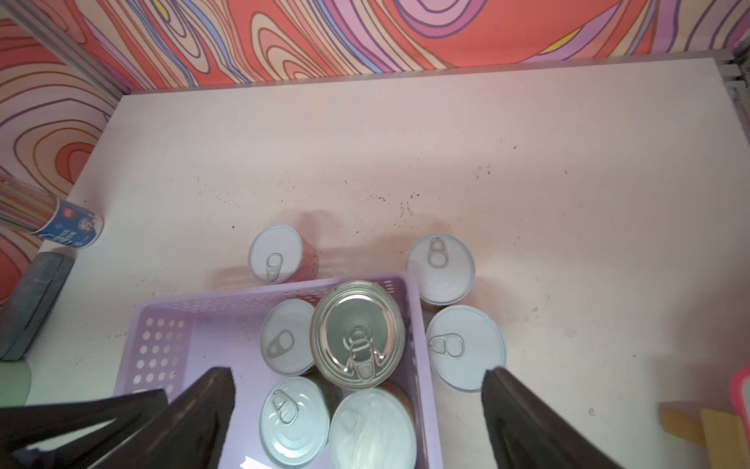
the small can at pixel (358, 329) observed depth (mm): 239
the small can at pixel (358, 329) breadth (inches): 3.4
